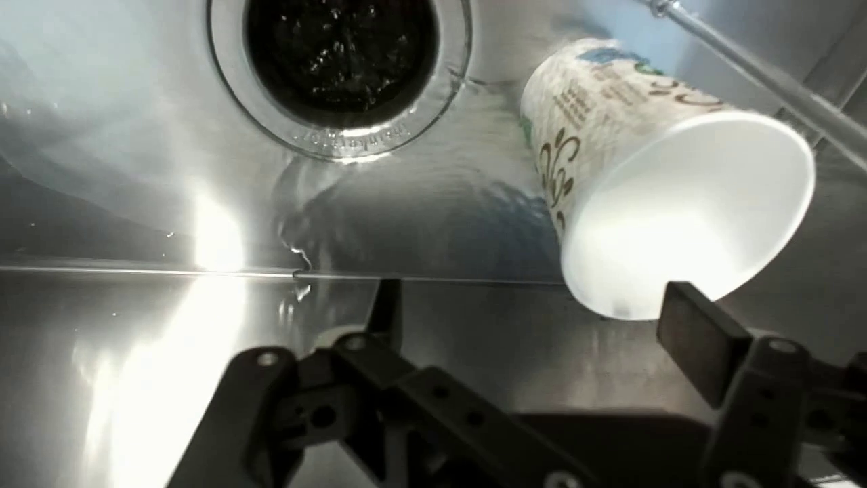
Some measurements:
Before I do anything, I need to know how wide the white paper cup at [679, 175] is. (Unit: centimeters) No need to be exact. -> Maybe 11 centimeters.
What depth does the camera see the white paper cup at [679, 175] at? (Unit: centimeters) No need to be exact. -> About 16 centimeters.
